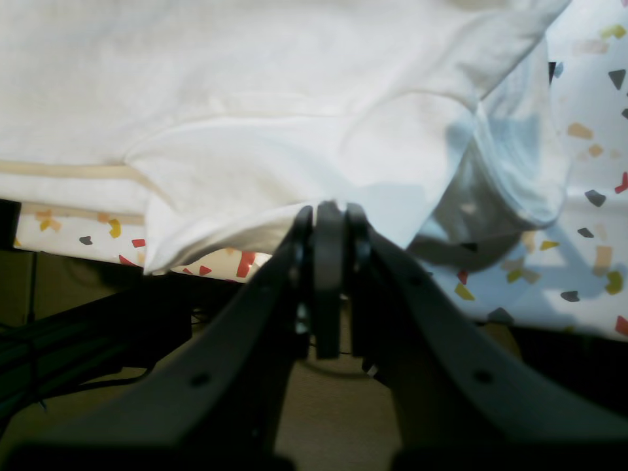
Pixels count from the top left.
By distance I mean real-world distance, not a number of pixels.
The point at (381, 70) and the point at (349, 82) are 1.9 cm apart.
Of the point at (550, 399) and the point at (602, 105), the lower depth value goes to the point at (550, 399).
Relative to the camera, the point at (174, 85) sits at a depth of 23.1 cm.
Of the point at (381, 70) and the point at (414, 315), the lower depth value goes to the point at (414, 315).
The camera depth at the point at (560, 174) is 19.0 cm.
From where the picture was taken, the point at (349, 82) is about 20.8 cm away.
